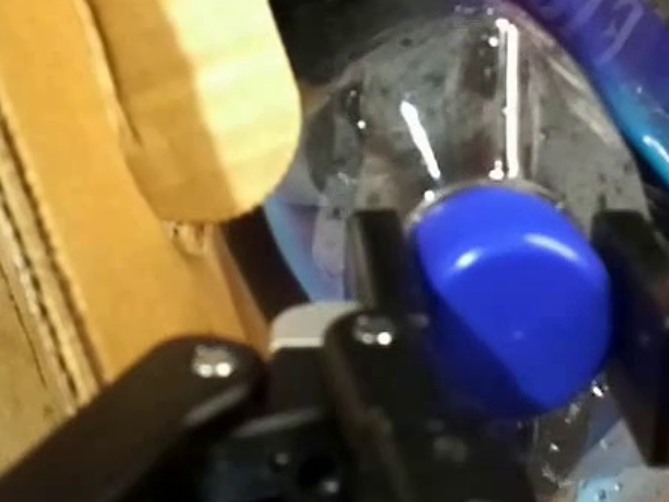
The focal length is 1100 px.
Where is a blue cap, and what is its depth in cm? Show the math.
Location: (511, 264)
Edge pixels: (497, 186), (536, 413)
Span in the image = sqrt((536 - 497)^2 + (413 - 186)^2) = 230 px
Physical span: about 3.2 cm
Distance from the camera = focal length * physical span / span in the image = 1100 * 3.2 / 230 = 15.3 cm
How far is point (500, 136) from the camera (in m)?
0.186
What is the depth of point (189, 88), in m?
0.182
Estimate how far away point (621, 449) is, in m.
0.233
